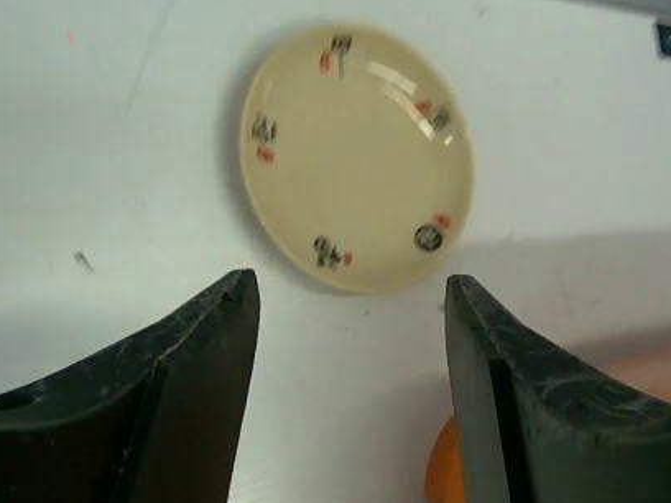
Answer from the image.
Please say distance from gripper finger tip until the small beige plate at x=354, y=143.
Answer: The small beige plate at x=354, y=143 is 22.7 cm away.
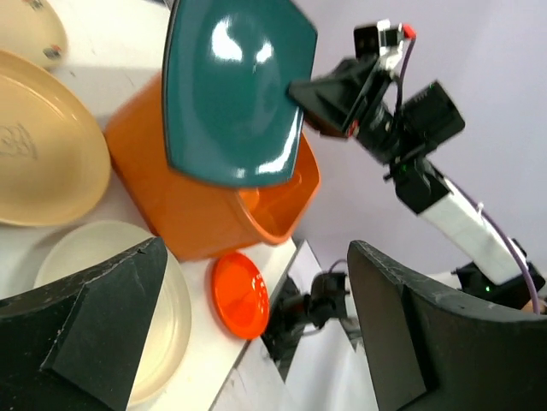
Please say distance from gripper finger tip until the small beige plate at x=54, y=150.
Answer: The small beige plate at x=54, y=150 is 34.9 cm away.
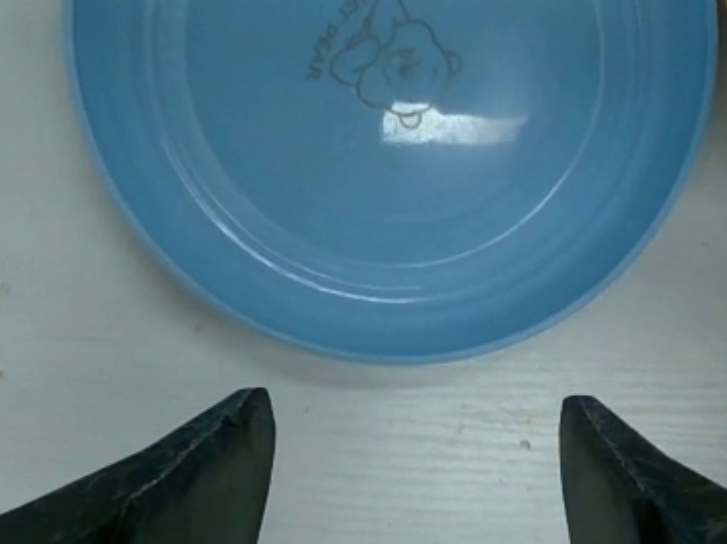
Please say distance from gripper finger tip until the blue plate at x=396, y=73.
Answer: The blue plate at x=396, y=73 is 15.0 cm away.
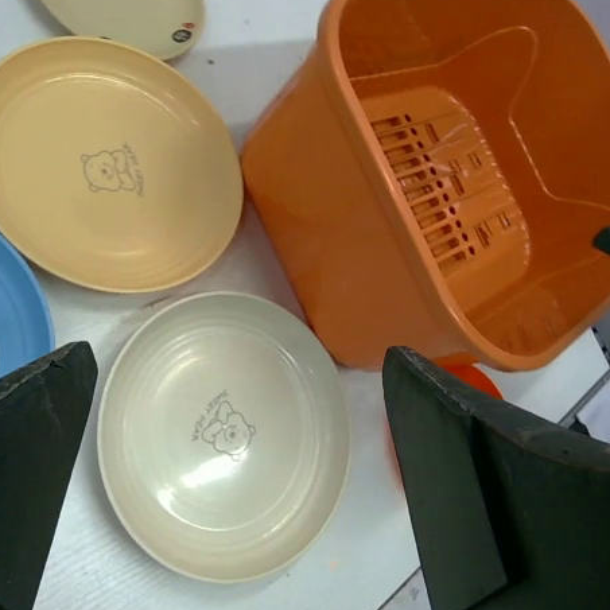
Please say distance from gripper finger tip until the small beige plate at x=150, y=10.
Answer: The small beige plate at x=150, y=10 is 41.6 cm away.
